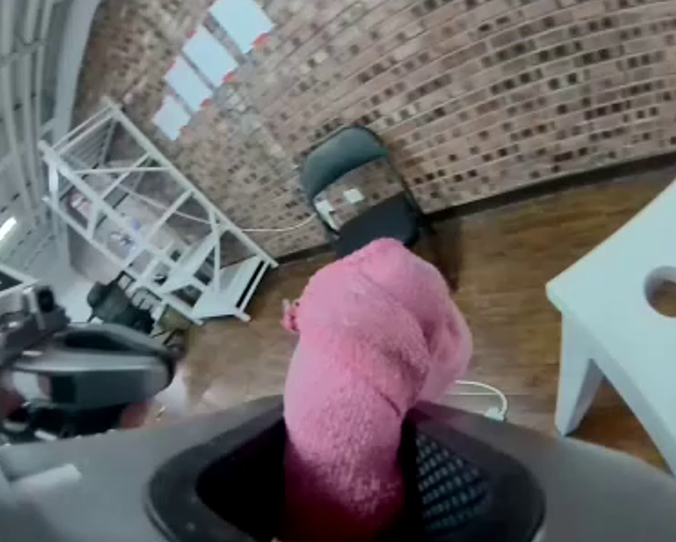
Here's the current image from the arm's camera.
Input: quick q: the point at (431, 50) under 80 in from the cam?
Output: yep
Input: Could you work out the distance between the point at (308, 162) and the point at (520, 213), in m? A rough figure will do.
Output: 1.05 m
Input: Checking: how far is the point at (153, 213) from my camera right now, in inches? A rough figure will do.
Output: 84 in
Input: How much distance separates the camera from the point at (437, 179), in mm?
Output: 1410 mm
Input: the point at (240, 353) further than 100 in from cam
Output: nope
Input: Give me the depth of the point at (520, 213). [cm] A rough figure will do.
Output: 115 cm
